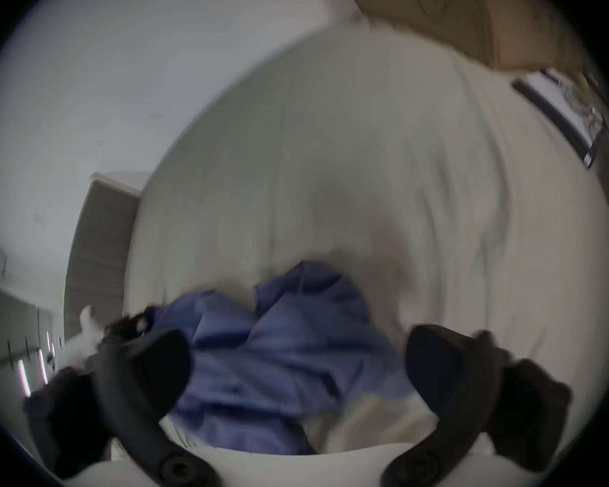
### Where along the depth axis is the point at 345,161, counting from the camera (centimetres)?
20.2 centimetres

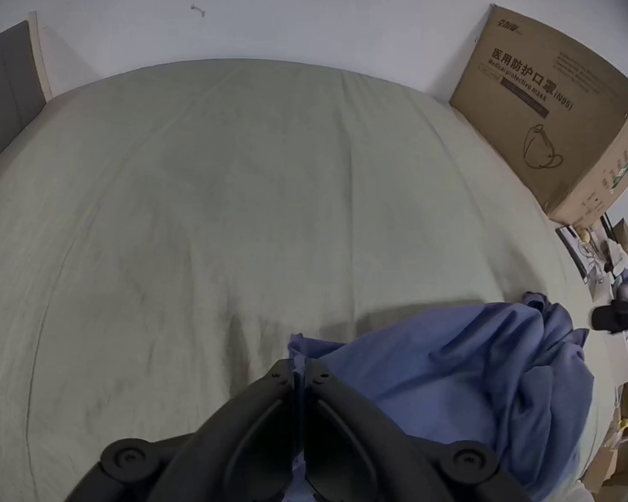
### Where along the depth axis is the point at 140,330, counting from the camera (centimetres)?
14.1 centimetres

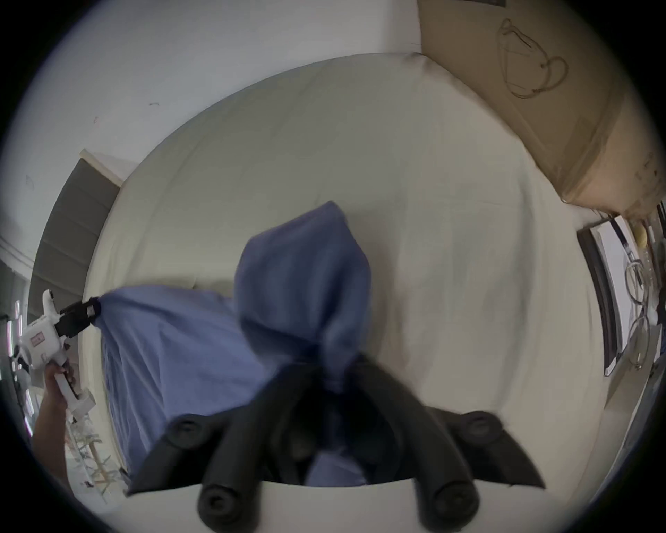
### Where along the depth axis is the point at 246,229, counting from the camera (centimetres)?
16.5 centimetres

